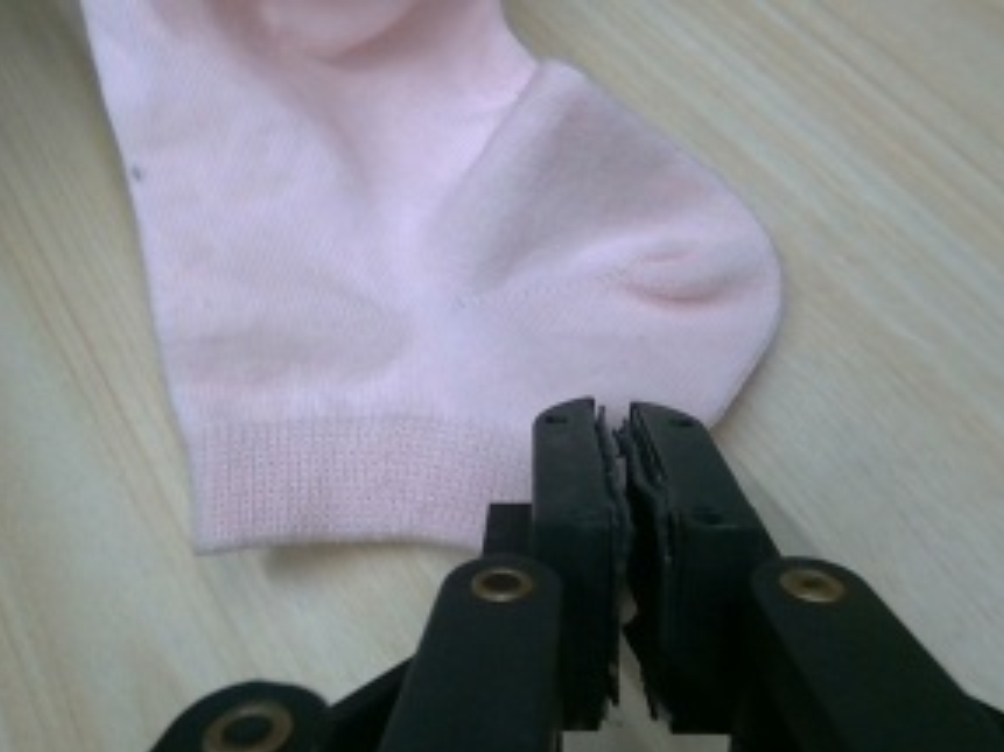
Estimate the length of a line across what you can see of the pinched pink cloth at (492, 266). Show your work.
Real size: about 9.5 cm
Edges: (152, 276), (774, 259)
Apparent size = sqrt((774 - 152)^2 + (276 - 259)^2) = 622 px
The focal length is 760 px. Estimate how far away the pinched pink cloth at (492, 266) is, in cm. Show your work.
Depth = focal length * real size / apparent size = 760 * 9.5 / 622 = 11.6 cm
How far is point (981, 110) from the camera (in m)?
0.134
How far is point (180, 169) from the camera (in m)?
0.130
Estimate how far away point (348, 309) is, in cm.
11.4
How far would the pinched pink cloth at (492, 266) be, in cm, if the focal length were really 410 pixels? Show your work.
Depth = focal length * real size / apparent size = 410 * 9.5 / 622 = 6.3 cm
